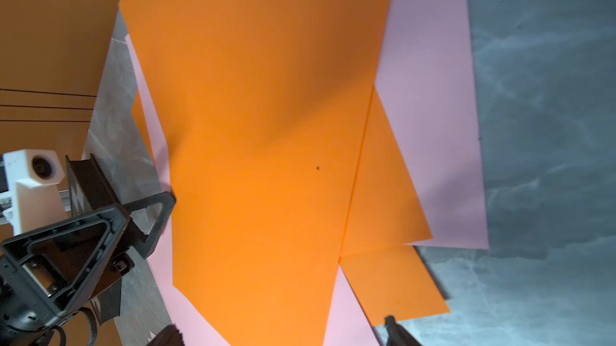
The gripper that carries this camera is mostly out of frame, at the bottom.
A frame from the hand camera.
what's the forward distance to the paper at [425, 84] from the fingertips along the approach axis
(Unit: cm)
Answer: 5.7
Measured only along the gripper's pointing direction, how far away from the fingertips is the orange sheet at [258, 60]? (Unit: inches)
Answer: 5.0
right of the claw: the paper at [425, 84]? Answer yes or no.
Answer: yes
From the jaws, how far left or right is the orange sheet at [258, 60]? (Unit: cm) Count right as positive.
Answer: -1.9
